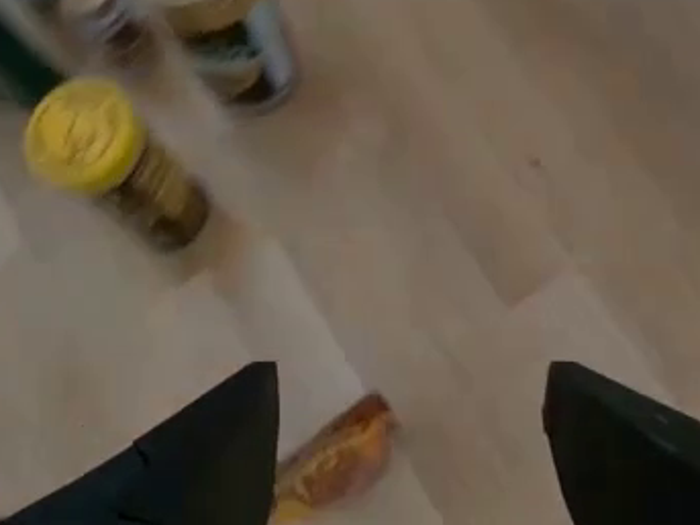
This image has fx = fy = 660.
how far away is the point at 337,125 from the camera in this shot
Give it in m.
0.389 meters.
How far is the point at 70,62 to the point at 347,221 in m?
0.210 meters.
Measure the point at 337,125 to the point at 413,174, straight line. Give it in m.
0.054 meters.
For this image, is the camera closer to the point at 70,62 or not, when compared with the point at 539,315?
No.
